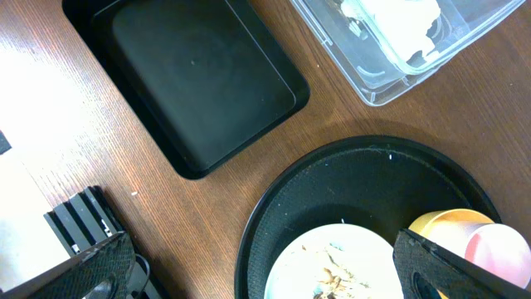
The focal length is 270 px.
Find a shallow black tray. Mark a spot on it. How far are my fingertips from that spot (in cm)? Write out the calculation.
Where the fingertips would meet: at (263, 245), depth: about 9.5 cm
Shallow black tray: at (371, 181), depth: about 36.5 cm
Ahead = object depth - fingertip depth = 36.5 - 9.5 = 27.0 cm
Right of the fingertips: about 14.3 cm
Down from the fingertips: about 0.8 cm
Distance = sqrt(ahead^2 + right^2 + down^2) = sqrt(27.0^2 + 14.3^2 + 0.8^2) = 30.6 cm
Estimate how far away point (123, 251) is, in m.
0.089
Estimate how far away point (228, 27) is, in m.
0.364
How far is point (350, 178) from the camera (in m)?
0.363
